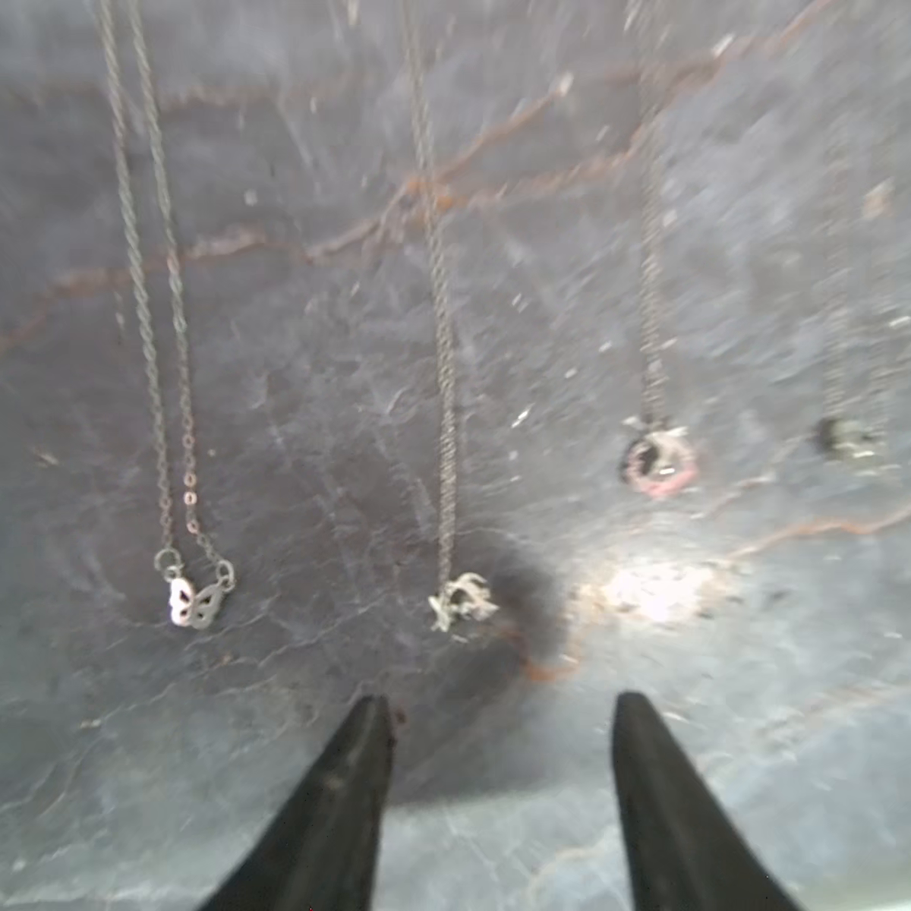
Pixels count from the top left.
[request] Are my fingertips within 130 mm of the butterfly pendant at [196, 605]? True or false?
[reply] True
[request] Are my fingertips within 10 mm of the small star-like pendant at [461, 605]? True or false?
[reply] False
